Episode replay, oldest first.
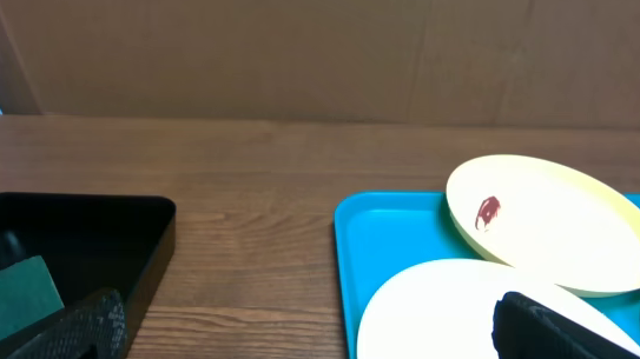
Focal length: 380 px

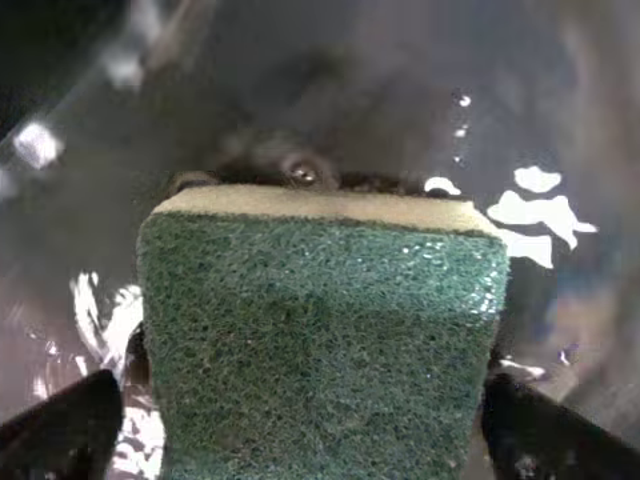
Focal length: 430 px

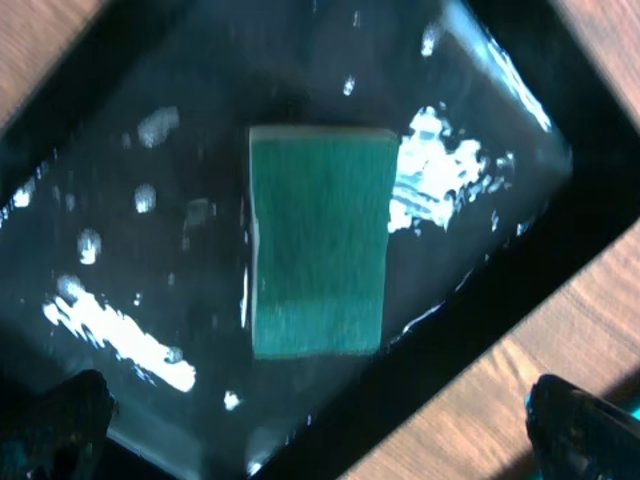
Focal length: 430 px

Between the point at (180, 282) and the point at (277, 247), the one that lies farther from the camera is the point at (180, 282).
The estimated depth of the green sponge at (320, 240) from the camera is 167 mm.
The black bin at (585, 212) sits 188 mm from the camera.
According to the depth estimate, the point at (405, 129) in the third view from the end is 595 mm from the camera.
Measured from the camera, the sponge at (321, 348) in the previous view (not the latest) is 76 mm away.
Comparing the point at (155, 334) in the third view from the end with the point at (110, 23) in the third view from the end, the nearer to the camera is the point at (155, 334) in the third view from the end.
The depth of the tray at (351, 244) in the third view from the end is 361 mm.
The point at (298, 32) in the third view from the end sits 544 mm from the camera.
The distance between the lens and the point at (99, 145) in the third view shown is 176 mm.
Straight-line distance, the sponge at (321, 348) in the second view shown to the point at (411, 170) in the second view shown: 42 mm.
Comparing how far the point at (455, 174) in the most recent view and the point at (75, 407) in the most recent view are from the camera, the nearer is the point at (75, 407) in the most recent view.
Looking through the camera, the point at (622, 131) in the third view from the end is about 622 mm away.
